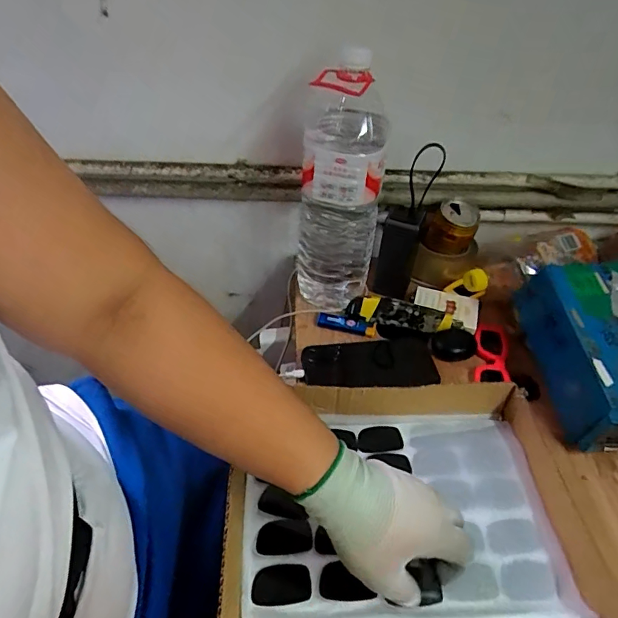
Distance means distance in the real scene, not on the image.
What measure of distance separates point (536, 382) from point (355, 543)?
38.0 cm

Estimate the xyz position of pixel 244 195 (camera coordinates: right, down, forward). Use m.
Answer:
(-0.094, -0.168, 0.691)

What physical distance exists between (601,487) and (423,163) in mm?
449

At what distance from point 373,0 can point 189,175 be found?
1.184 ft

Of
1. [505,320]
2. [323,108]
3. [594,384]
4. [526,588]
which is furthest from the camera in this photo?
[505,320]

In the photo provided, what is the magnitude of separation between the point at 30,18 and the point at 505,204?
27.24 inches

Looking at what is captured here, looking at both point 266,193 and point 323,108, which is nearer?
point 323,108

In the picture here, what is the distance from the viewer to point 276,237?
761 mm

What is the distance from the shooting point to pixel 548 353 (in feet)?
1.846

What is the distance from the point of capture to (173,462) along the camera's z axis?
467 mm

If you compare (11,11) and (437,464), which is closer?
(437,464)

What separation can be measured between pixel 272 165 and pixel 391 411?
0.376m

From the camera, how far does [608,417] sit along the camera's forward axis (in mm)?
470

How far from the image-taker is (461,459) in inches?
19.49

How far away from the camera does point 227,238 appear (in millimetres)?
762

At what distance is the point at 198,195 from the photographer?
2.268 feet

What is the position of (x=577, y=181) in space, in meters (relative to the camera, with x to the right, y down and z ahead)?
(0.412, -0.197, 0.722)

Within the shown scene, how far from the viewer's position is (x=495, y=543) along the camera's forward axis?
0.437 metres

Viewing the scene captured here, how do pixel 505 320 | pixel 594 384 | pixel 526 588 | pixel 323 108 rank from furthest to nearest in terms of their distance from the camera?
pixel 505 320 > pixel 323 108 > pixel 594 384 > pixel 526 588

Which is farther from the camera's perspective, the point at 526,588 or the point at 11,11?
the point at 11,11

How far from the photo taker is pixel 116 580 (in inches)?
12.77

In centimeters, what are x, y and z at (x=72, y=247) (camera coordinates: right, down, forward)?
(-14.2, -3.7, 28.2)

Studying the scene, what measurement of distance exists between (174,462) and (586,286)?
1.613ft
